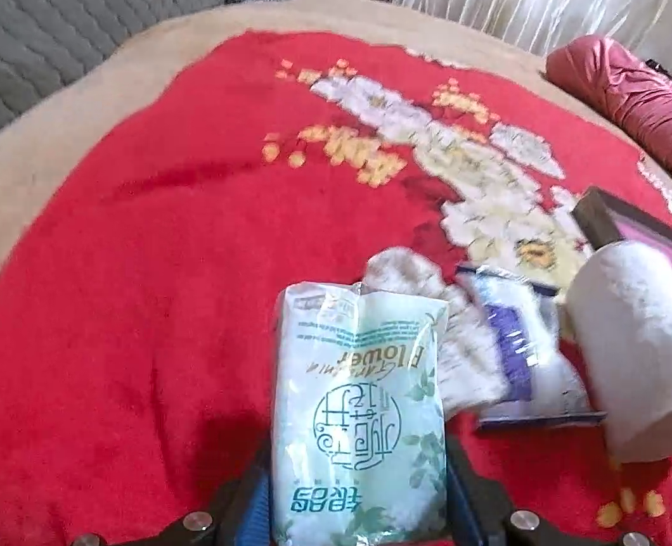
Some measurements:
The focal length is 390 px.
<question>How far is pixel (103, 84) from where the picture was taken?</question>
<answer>Somewhere near 41.7 cm.</answer>
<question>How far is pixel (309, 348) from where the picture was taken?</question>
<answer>Somewhere near 10.6 cm.</answer>
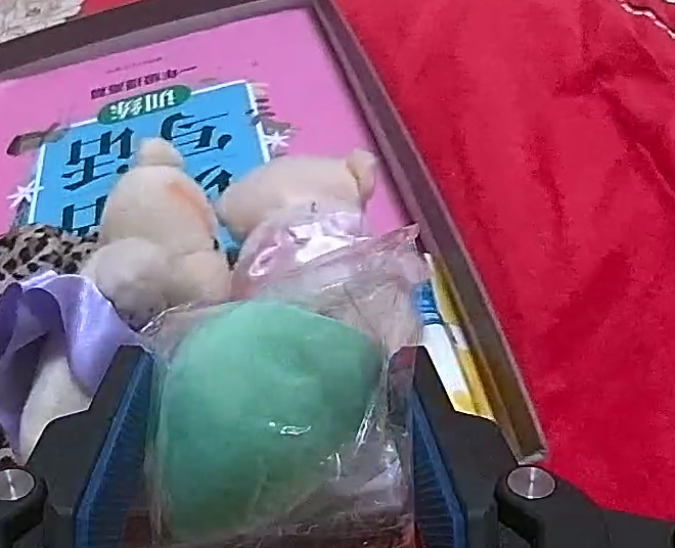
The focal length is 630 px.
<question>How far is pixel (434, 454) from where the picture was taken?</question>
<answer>Somewhere near 9.3 cm.</answer>
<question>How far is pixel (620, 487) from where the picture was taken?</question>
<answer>Somewhere near 17.1 cm.</answer>
